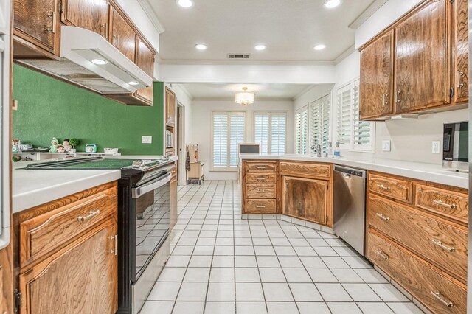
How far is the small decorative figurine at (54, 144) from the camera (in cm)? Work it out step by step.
Opposite edges: (55, 137), (52, 152)
True span ≈ 23.5 cm
Span in pixels = √((55 − 52)² + (152 − 137)²) = 15 px
Focal length ≈ 250 px
Depth = focal length × true span ÷ span in pixels = 250 × 23.5 ÷ 15 = 391.7 cm
